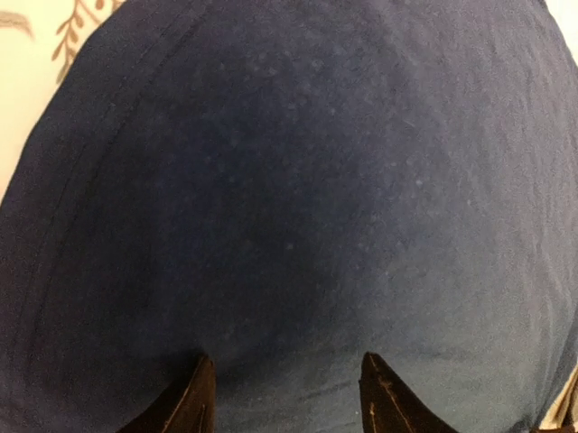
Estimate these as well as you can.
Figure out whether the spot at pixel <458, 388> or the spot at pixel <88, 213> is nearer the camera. spot at pixel <88, 213>
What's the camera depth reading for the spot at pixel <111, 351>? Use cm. 8.3
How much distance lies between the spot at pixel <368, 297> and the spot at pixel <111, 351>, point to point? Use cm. 9.7
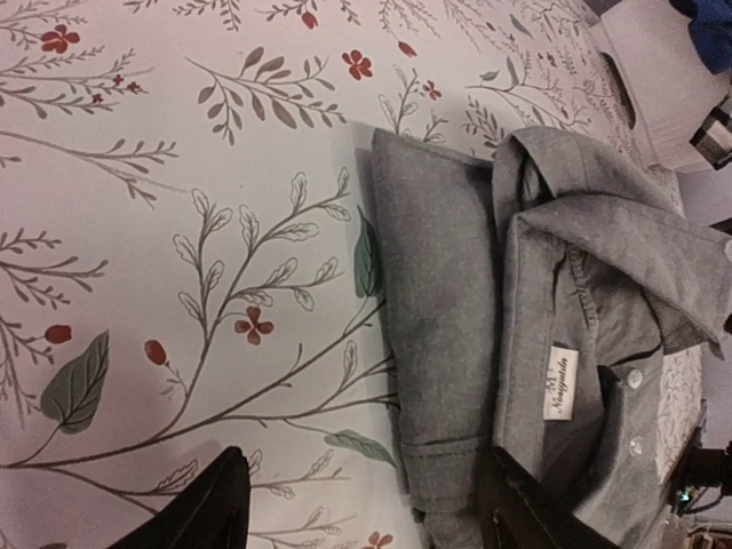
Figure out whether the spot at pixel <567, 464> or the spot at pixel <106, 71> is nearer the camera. spot at pixel <106, 71>
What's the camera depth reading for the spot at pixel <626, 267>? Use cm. 15.3
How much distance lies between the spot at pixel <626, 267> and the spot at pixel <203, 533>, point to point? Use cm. 18.7
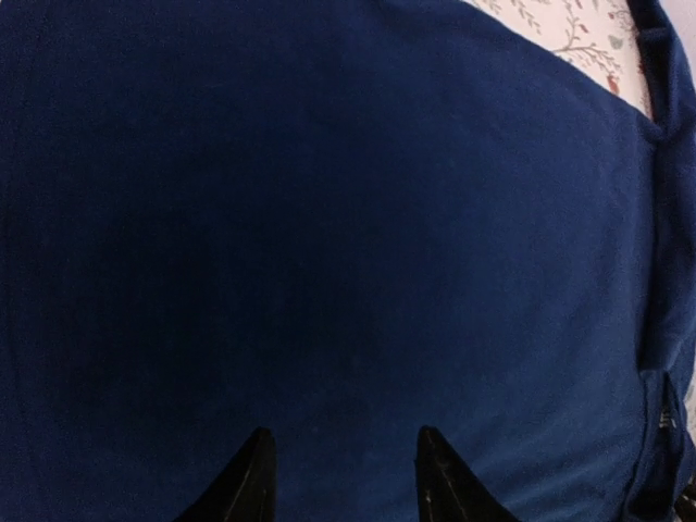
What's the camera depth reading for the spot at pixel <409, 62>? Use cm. 12.8
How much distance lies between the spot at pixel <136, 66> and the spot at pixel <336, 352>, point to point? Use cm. 11.6
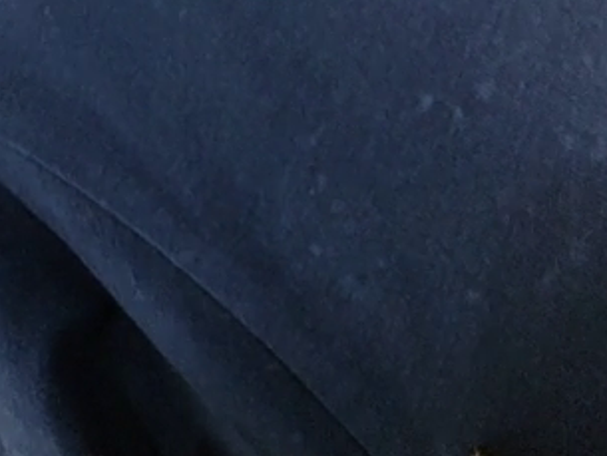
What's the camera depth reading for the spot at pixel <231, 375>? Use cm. 11.6
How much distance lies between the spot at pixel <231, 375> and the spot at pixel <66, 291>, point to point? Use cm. 4.1
